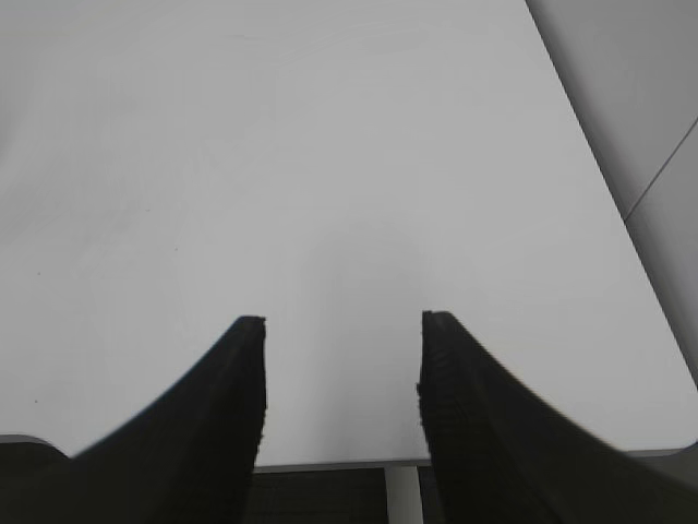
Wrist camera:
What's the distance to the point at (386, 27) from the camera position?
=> 605mm
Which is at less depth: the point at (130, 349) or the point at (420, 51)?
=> the point at (130, 349)
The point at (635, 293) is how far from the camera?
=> 417mm
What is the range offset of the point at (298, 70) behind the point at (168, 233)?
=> 128mm
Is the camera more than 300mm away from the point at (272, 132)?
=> yes
